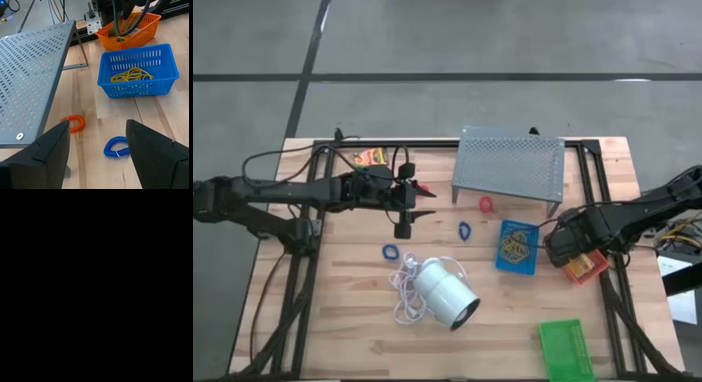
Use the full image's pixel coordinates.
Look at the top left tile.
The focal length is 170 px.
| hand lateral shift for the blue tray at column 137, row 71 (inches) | right by 5 |
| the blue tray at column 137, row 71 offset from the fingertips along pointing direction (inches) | 12 |
